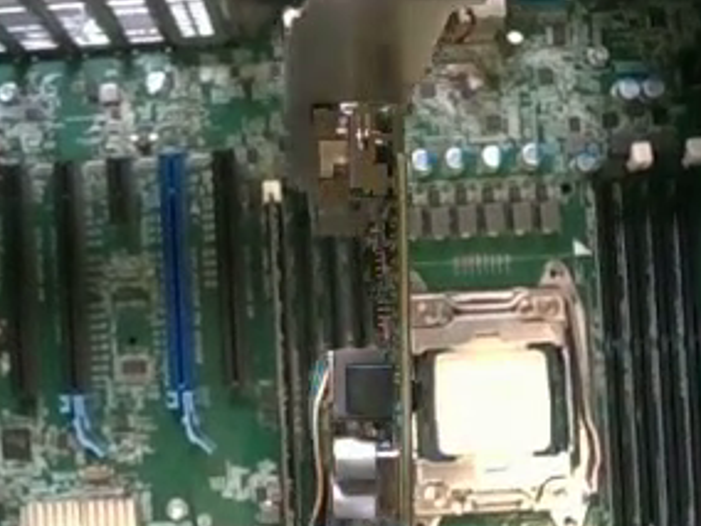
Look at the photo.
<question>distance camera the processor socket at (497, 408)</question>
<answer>approximately 36.4 cm</answer>
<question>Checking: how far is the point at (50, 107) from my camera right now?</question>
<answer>approximately 37.8 cm</answer>
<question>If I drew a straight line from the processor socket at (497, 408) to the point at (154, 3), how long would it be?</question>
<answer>approximately 19.0 cm</answer>
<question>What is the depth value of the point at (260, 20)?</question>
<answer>approximately 37.8 cm</answer>
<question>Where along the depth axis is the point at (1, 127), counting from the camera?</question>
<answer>approximately 37.6 cm</answer>
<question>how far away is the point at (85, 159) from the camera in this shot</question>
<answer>approximately 37.6 cm</answer>
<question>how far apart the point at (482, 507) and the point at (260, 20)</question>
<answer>approximately 20.3 cm</answer>
